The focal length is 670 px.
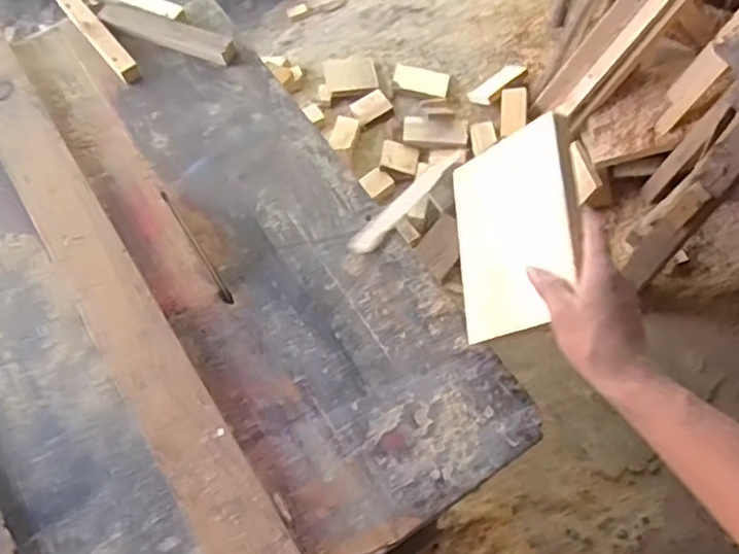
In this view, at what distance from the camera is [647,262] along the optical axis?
58.98 inches

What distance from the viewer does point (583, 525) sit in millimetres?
1413

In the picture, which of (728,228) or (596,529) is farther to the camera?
(728,228)

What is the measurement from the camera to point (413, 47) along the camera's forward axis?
2.12 m

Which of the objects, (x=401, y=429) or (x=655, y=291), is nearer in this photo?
(x=401, y=429)

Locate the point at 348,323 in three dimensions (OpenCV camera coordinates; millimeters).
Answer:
(-22, 49, 706)

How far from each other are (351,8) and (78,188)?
69.66 inches

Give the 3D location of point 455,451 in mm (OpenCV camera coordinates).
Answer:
(83, 168, 643)

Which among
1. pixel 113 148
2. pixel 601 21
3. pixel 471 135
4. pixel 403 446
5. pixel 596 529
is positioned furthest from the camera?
pixel 471 135

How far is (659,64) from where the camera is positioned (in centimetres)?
167.5

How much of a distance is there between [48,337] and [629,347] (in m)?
0.58

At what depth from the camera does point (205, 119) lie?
0.83 metres

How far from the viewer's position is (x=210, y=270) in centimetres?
74.3

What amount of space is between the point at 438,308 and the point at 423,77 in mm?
1440

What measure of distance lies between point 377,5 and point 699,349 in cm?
147.2

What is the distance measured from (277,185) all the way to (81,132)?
27.1 centimetres

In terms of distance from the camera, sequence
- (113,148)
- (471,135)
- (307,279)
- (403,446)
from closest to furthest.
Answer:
(403,446) < (307,279) < (113,148) < (471,135)

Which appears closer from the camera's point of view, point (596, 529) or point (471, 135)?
point (596, 529)

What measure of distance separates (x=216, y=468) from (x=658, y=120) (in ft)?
4.74

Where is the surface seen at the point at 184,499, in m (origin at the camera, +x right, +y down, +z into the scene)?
(-0.172, 0.208, 0.623)

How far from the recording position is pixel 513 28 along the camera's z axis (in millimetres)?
2130

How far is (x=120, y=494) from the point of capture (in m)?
0.65

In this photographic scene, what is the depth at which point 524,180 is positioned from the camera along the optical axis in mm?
643
